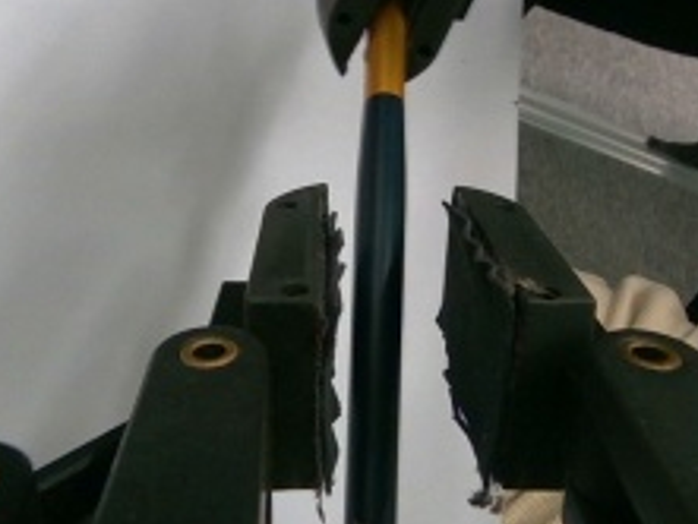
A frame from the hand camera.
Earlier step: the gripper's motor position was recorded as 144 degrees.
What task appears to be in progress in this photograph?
The gripper appears to be positioned to grasp, or to have just released, a long thin rod.
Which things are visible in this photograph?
Black gripper jaws, a dark and yellow-orange rod, another black part, a white surface, grey flooring and cream-coloured material.
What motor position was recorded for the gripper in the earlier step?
144 degrees
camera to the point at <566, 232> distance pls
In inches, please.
That's 47.1 in.
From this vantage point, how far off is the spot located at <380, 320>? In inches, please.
3.7 in from the camera.
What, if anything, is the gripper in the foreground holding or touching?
The gripper does not appear to be holding anything, as there is a gap on each side between its open jaws and the object between them.
